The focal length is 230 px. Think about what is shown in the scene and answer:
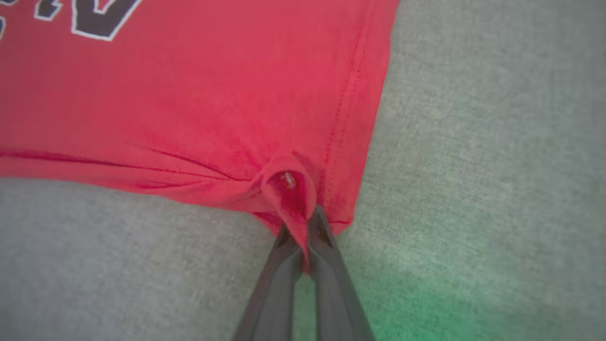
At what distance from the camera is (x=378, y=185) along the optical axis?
0.096m

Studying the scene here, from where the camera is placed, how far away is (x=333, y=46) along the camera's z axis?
0.108 metres

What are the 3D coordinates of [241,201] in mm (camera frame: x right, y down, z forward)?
(-25, 13, 96)

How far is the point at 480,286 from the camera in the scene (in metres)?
0.085

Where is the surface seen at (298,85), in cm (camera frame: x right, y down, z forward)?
(-0.2, -3.8, 10.5)

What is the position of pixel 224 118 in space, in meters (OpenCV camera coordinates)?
(-0.034, -0.023, 0.104)

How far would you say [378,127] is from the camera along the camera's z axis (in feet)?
0.334

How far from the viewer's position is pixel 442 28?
0.115 metres

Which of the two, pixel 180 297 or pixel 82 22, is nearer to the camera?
pixel 180 297

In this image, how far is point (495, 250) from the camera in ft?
0.290

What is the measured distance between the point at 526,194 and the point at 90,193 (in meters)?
0.188

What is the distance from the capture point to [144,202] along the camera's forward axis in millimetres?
101

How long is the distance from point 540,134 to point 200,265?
155 millimetres

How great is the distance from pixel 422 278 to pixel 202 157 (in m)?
0.101

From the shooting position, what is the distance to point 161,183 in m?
0.100

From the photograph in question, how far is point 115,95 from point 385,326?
0.155 meters

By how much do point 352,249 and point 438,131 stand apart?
62 millimetres

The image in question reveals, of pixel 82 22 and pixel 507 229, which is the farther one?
pixel 82 22

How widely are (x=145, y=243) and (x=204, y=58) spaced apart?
8.8 centimetres

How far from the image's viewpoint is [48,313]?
9.7 centimetres
